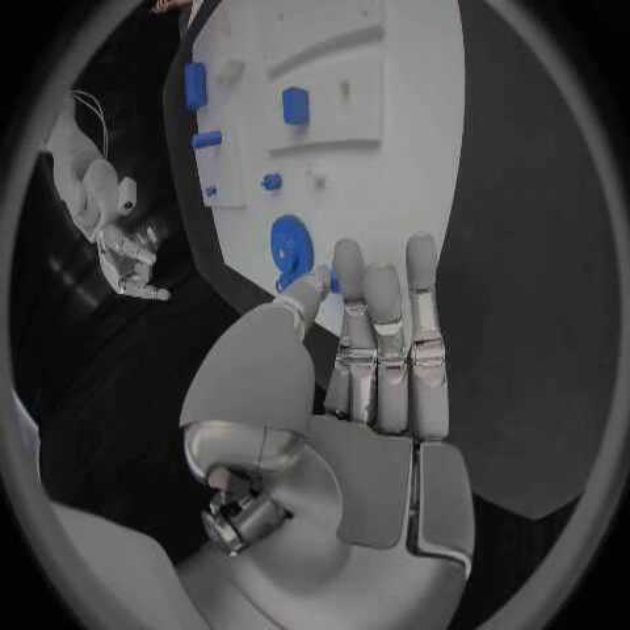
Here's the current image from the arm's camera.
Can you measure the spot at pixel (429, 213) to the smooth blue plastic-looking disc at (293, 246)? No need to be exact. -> Around 12 cm.
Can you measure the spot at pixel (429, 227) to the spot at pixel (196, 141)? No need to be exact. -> Around 25 cm.
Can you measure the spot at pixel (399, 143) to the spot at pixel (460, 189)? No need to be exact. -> Around 5 cm.
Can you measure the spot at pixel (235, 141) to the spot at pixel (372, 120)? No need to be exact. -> Around 17 cm.
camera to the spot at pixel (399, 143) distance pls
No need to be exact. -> Around 9 cm.
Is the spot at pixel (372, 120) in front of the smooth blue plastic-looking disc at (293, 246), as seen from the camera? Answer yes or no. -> Yes.
